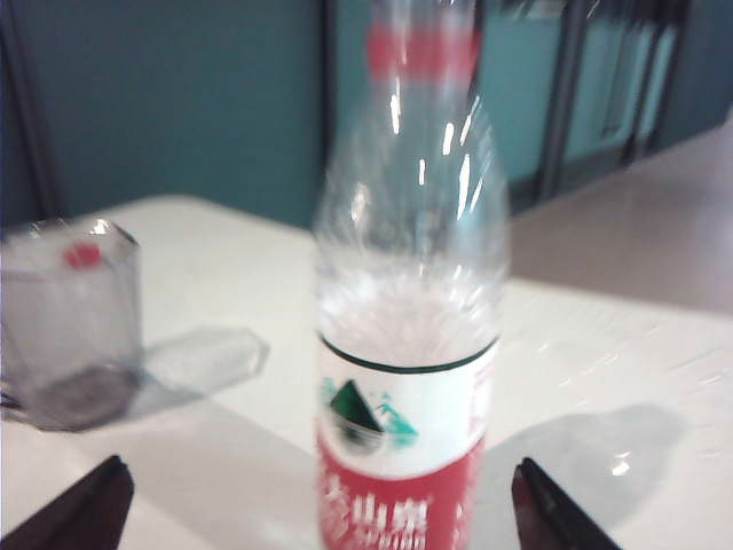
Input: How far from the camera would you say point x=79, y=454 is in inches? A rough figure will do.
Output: 11 in
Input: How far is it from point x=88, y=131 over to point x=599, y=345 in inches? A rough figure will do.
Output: 52 in
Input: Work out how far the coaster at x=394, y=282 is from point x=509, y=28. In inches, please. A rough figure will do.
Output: Not in frame
